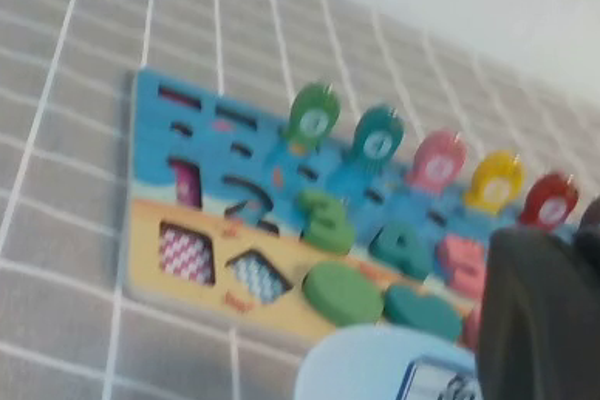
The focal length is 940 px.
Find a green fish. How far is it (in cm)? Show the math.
Pixel: (313, 116)
Edges: (301, 154), (324, 83)
Span in the image = sqrt((324 - 301)^2 + (154 - 83)^2) = 75 px
True span ≈ 4.1 cm
Distance from the camera = focal length * true span / span in the image = 940 * 4.1 / 75 = 51.4 cm
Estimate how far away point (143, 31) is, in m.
0.56
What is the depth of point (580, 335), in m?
0.09
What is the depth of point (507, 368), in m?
0.11
